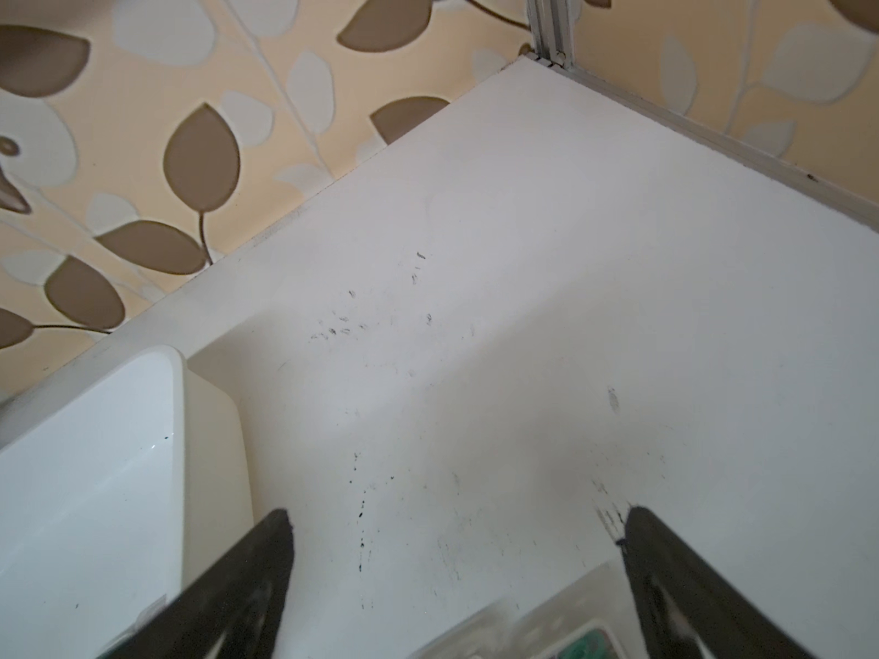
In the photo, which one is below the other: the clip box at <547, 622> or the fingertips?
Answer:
the clip box at <547, 622>
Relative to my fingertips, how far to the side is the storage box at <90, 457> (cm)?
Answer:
left: 28.1 cm
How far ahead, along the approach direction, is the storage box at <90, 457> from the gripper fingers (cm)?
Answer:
14.5 cm
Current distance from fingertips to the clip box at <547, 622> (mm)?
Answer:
114 mm
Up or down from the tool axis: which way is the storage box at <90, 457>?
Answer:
down
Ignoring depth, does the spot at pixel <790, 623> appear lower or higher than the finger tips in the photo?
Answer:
lower
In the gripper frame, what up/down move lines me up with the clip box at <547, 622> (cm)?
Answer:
down: 10.2 cm
